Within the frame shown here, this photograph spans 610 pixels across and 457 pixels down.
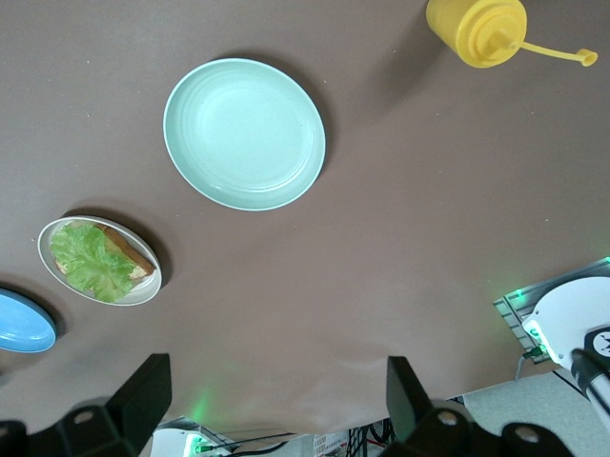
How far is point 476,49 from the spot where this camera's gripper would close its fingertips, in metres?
0.28

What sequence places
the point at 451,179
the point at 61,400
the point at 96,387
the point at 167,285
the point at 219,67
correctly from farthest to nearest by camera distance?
1. the point at 61,400
2. the point at 96,387
3. the point at 167,285
4. the point at 451,179
5. the point at 219,67

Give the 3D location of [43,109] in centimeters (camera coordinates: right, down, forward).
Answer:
(-33.9, -15.6, 46.9)

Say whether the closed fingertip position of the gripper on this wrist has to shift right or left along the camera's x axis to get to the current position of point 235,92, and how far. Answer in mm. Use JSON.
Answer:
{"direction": "left", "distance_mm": 73}

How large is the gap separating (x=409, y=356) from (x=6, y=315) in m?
0.83

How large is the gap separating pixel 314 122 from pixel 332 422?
85.6 cm

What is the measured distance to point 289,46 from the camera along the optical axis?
401 millimetres

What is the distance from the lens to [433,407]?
0.366ft

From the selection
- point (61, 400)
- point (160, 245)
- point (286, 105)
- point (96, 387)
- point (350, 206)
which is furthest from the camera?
point (61, 400)

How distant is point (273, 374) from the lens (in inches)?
33.78

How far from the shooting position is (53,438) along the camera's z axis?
9.9 centimetres

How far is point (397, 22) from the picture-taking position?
0.38m

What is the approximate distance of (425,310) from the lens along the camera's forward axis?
67.4 centimetres

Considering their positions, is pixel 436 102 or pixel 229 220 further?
pixel 229 220

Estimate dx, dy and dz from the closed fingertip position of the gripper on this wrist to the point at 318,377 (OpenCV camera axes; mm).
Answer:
(37, 281, 686)

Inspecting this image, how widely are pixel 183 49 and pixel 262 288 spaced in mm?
402

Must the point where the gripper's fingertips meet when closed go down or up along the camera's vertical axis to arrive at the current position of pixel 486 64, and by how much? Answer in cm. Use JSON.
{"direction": "up", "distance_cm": 19.6}

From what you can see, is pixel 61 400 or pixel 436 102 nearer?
pixel 436 102

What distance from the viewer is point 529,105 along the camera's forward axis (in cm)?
42.5

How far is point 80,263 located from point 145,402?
1.884 feet

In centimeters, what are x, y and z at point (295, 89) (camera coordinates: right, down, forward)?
(-1.3, -16.3, 42.5)

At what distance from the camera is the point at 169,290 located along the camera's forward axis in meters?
0.69

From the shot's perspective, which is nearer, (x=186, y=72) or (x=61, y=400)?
(x=186, y=72)

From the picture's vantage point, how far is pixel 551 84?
40.9 centimetres

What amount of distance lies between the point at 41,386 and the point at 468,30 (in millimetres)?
1234

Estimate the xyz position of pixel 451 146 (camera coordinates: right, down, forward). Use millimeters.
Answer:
(182, -106, 464)

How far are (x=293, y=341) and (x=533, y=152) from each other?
54.6 cm
